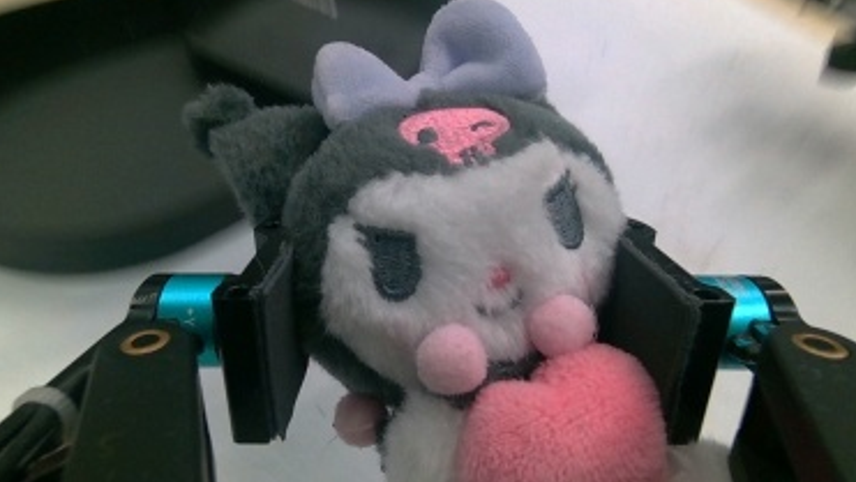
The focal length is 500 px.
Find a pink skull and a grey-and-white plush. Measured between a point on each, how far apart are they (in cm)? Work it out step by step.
Pink skull: pixel (453, 132), depth ~ 9.0 cm
Grey-and-white plush: pixel (457, 266), depth ~ 8.1 cm
Difference across the image ~ 2.3 cm
Depth difference = 9.0 - 8.1 = 0.9 cm
Distance = sqrt(difference across the image**2 + depth difference**2) = sqrt(2.3**2 + 0.9**2) = 2.5 cm
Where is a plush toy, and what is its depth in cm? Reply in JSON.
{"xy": [469, 312], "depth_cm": 8.1}
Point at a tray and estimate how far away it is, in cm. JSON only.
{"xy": [54, 162], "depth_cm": 22.0}
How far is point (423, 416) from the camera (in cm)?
8.2
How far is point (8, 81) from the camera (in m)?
0.24
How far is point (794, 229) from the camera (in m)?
0.28
